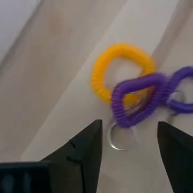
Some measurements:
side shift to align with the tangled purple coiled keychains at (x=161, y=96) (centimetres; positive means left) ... -2.9
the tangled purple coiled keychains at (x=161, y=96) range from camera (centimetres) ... 15.2
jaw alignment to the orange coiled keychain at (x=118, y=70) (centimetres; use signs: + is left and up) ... [+0.9, +2.7]
